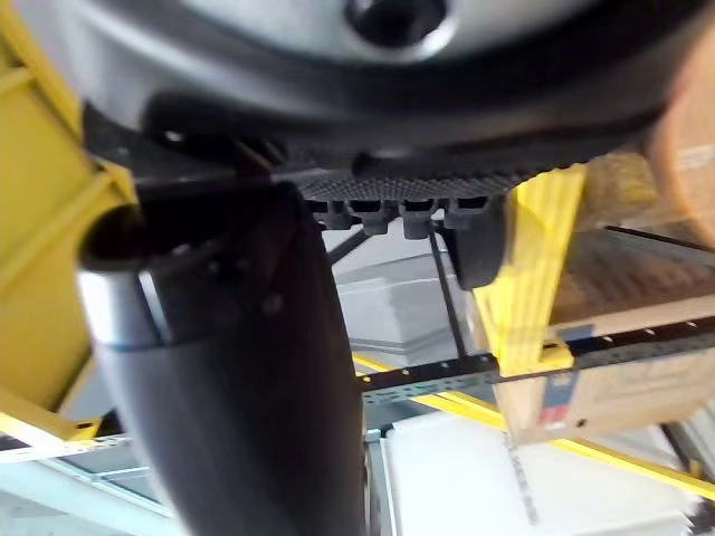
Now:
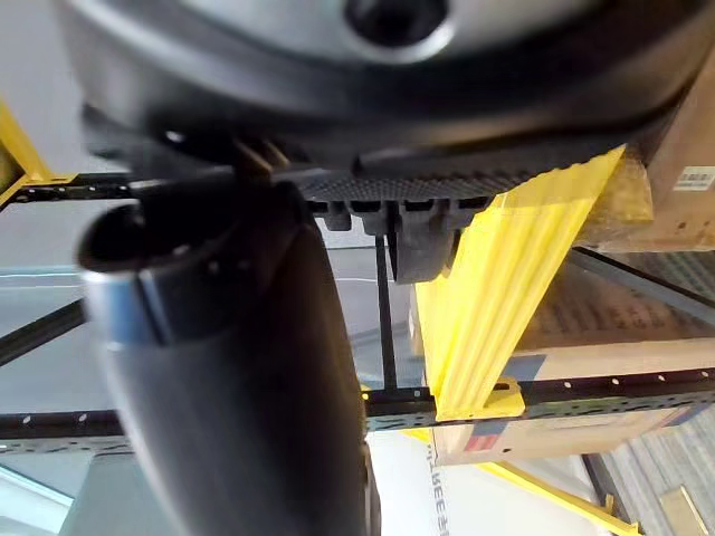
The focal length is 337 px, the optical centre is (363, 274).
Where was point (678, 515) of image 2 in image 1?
out of view
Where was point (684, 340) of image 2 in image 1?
out of view
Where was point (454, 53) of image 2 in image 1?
on the gripper
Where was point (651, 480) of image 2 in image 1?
out of view
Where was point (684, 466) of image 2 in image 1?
out of view
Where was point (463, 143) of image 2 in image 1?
on the gripper
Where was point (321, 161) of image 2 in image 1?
on the gripper
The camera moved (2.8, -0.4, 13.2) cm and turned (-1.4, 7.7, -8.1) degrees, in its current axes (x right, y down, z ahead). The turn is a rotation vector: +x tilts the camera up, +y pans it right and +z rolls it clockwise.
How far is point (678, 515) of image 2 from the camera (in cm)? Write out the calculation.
Same point in image 1: out of view, so can't triangulate
Depth ≈ 87.4 cm
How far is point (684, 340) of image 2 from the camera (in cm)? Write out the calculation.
Same point in image 1: out of view, so can't triangulate
Depth ≈ 46.3 cm
